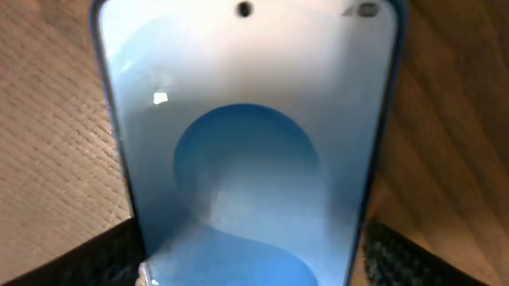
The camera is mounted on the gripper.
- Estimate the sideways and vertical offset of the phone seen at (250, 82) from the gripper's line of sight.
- In the wrist camera view, aligning the jaws with the phone takes a move of 0.001 meters to the left and 0.055 meters up.
